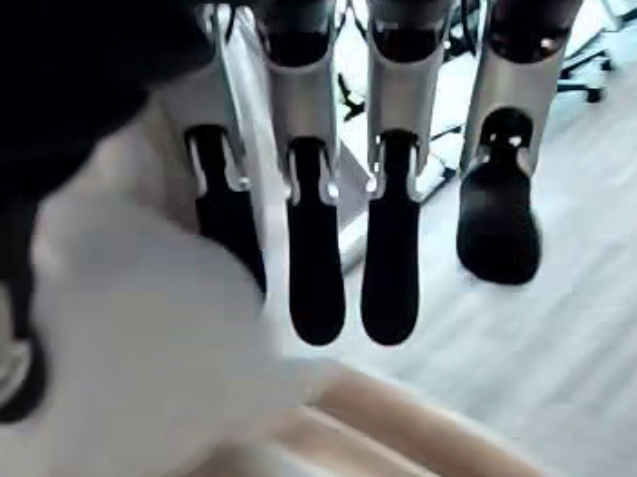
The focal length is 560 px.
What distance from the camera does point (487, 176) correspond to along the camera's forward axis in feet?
0.392

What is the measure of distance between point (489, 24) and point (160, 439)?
0.119 m

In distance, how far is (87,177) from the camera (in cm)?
11.5

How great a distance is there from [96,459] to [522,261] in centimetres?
10.5

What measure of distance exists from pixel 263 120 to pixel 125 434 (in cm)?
8.3

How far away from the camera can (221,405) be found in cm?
15.3

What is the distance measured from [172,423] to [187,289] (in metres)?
0.034

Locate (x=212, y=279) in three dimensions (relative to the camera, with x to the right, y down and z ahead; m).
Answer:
(-0.025, 0.010, 0.139)

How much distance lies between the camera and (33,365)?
0.368 ft

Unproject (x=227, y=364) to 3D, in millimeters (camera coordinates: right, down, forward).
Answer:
(-23, 32, 145)

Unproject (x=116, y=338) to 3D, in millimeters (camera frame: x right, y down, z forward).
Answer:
(-43, 22, 126)

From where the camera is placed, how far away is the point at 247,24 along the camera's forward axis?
12.0 centimetres

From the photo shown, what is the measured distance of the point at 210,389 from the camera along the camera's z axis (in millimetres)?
142

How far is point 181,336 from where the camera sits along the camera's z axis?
132 millimetres

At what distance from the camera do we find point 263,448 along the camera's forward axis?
18.4 centimetres

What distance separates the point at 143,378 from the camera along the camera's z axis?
0.431ft

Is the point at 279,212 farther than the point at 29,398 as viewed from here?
Yes

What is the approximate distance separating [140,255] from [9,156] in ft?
0.183

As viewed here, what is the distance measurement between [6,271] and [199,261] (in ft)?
0.170
